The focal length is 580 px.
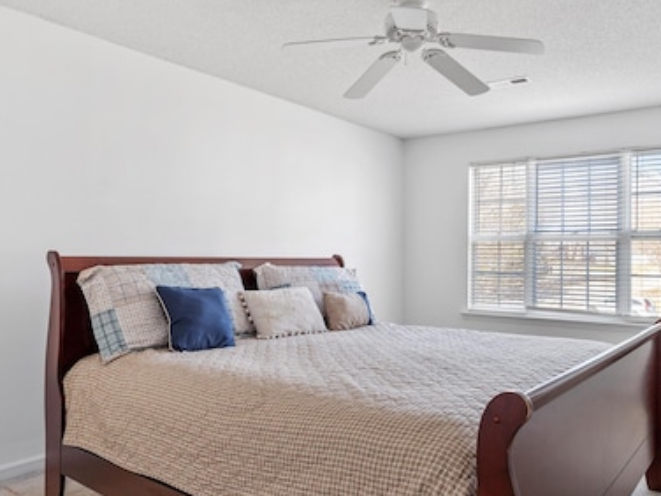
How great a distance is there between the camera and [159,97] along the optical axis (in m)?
3.79

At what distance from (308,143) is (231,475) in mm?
3359

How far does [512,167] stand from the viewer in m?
5.20

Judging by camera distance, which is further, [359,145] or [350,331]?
[359,145]

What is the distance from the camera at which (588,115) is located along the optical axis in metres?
4.66

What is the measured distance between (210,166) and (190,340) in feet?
5.59

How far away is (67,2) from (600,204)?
4018mm

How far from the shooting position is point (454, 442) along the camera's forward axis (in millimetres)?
1428

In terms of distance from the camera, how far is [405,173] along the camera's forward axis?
5.92 meters

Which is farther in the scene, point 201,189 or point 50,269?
point 201,189

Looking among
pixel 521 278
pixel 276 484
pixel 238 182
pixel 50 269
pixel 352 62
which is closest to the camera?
pixel 276 484

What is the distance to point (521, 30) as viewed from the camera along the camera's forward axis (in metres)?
2.97

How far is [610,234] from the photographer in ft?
15.0

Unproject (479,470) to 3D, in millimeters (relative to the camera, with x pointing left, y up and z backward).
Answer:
(-347, -517, -1316)

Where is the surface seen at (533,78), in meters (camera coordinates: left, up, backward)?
(-1.37, 1.15, -3.75)

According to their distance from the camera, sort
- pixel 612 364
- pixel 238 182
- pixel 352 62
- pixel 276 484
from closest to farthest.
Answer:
pixel 276 484 < pixel 612 364 < pixel 352 62 < pixel 238 182

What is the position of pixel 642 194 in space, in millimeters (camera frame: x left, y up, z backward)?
(-2529, 435, -4421)

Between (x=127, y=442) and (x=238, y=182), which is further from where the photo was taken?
(x=238, y=182)

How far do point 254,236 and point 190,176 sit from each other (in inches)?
26.7

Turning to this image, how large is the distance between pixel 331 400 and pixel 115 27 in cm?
254

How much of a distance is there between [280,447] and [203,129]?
2779 millimetres

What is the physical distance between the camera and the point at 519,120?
16.2 feet

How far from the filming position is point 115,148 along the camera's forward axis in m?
3.58
